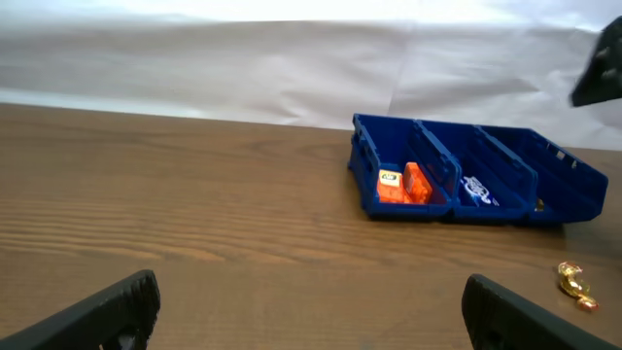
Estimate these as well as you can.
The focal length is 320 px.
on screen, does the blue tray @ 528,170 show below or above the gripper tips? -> Above.
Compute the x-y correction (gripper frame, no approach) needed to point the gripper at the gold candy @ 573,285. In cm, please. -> 26.5 cm right / 16.8 cm down.
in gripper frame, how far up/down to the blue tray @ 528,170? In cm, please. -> 9.0 cm down.
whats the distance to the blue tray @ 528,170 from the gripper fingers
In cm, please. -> About 39.6 cm.
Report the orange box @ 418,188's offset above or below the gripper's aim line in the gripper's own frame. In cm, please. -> 11.4 cm down.
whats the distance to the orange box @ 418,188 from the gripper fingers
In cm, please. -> About 32.8 cm.
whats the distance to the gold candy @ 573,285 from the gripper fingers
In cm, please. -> About 36.3 cm.
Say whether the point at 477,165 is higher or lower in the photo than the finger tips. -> Higher.
